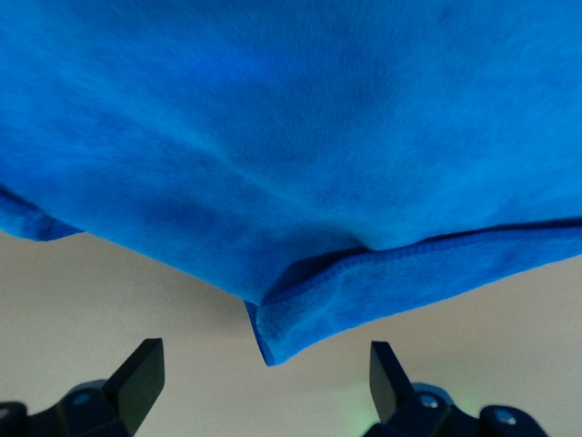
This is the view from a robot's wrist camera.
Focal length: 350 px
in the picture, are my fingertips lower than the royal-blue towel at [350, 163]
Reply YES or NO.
YES.
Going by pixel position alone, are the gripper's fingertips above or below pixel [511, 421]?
Above.
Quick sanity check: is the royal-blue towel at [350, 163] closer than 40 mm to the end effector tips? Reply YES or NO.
NO.
